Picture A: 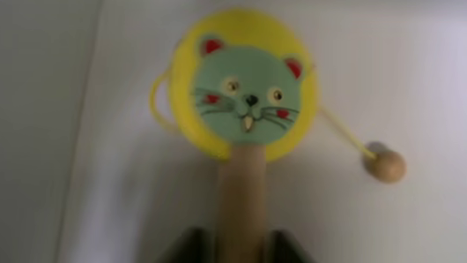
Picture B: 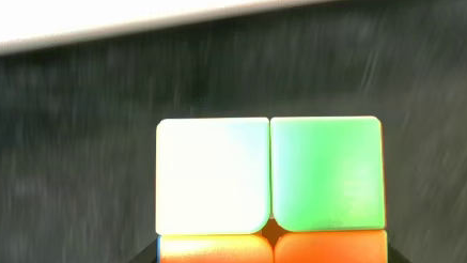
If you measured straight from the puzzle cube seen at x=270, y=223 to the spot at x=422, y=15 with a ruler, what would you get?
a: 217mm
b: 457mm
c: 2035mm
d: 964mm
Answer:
a
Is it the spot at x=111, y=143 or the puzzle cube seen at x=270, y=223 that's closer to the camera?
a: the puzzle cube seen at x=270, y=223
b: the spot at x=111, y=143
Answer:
a
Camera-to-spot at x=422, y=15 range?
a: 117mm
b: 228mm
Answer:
b
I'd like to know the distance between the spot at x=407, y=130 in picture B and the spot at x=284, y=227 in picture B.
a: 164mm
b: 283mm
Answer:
a
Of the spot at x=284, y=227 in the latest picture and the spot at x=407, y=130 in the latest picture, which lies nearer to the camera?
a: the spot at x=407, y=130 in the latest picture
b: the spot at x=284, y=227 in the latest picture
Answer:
b
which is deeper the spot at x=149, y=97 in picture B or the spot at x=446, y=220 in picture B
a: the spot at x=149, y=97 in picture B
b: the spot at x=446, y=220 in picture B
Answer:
a
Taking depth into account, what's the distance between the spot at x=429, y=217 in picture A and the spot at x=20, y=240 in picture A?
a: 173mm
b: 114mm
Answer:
a
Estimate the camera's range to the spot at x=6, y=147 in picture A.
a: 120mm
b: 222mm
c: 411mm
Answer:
a
